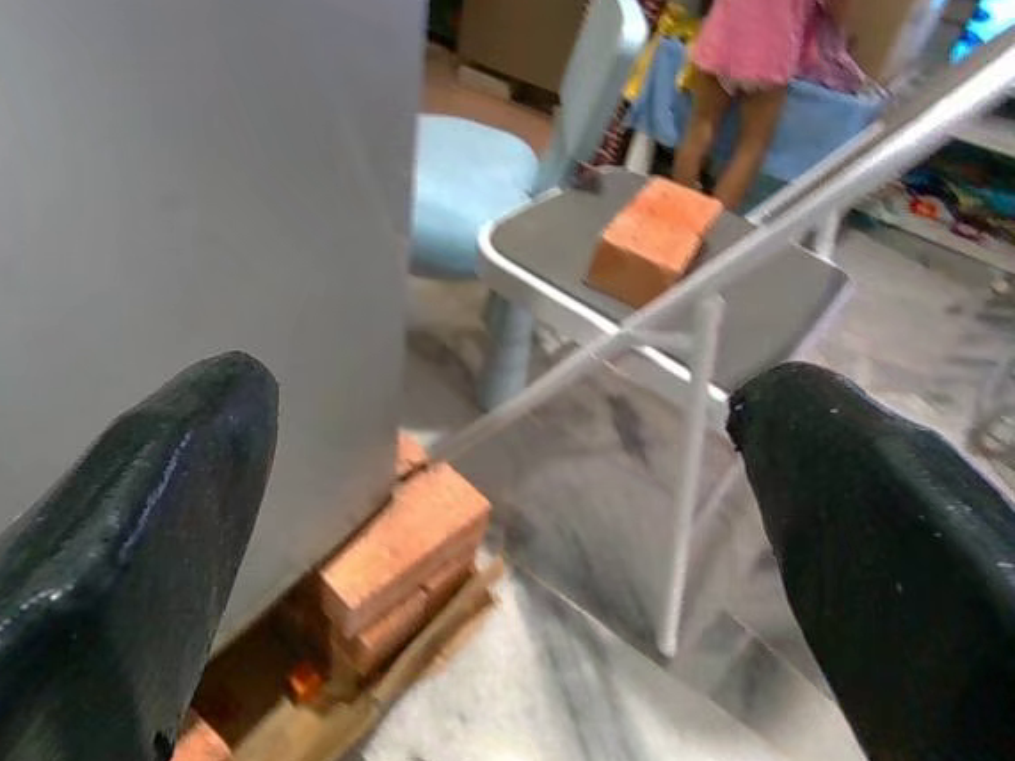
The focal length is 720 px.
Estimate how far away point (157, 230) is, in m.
0.397
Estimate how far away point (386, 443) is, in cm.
74.7
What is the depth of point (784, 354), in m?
0.782
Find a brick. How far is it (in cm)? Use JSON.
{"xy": [436, 514], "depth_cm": 81.5}
